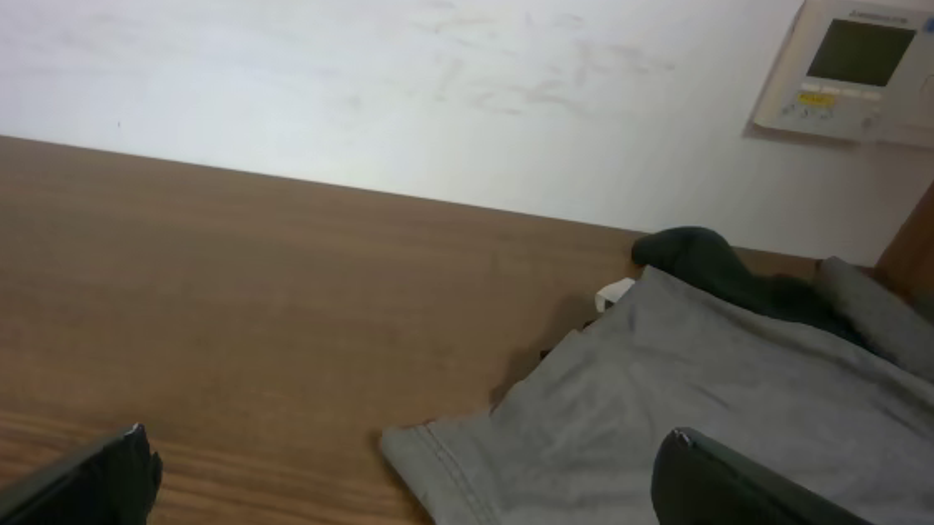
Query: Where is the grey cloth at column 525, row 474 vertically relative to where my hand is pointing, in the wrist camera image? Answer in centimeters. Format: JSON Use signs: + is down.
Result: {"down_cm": 16.2}
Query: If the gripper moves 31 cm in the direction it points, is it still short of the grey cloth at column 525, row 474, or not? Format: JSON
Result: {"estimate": false}
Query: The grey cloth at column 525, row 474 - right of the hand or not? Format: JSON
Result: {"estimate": true}
